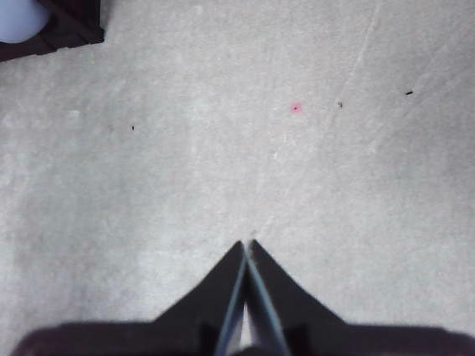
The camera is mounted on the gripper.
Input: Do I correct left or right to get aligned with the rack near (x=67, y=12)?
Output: Left, I think.
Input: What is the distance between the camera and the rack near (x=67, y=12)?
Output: About 34.7cm from the camera.
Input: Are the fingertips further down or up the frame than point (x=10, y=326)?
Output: In the frame, the fingertips appear further up.
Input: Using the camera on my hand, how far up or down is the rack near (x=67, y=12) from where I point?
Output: Around 8.8cm up, I think.
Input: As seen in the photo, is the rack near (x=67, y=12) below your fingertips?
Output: No.
